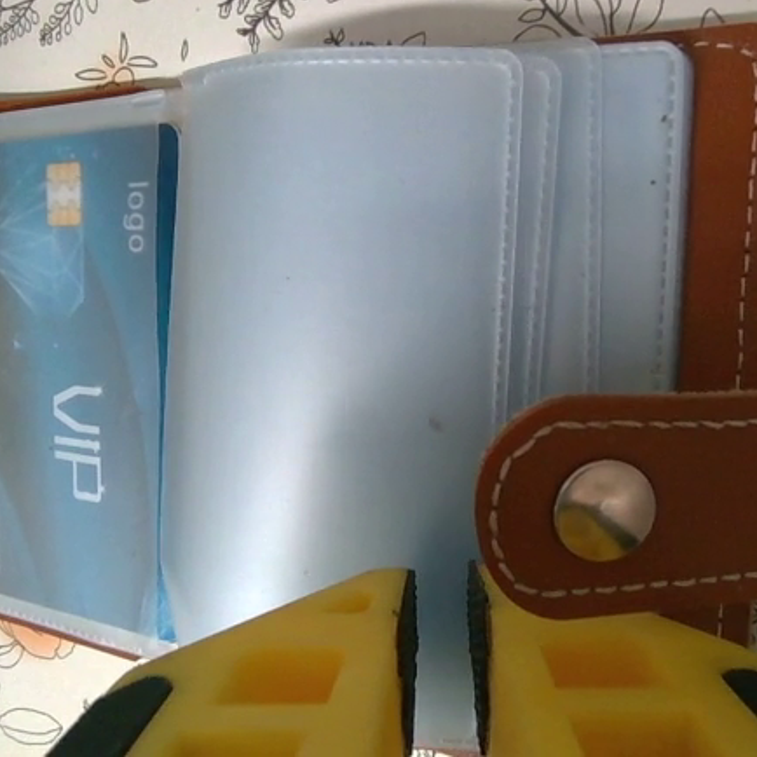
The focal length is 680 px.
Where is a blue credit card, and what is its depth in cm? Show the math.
Location: (67, 217)
Edges: (68, 135), (68, 614)
Apparent size = 614 - 135 = 479 px
Actual size ≈ 8.5 cm
Distance = focal length × actual size / apparent size = 680 × 8.5 / 479 = 12.1 cm
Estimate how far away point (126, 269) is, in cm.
11.1
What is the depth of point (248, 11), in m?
0.11
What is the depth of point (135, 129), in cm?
11.0
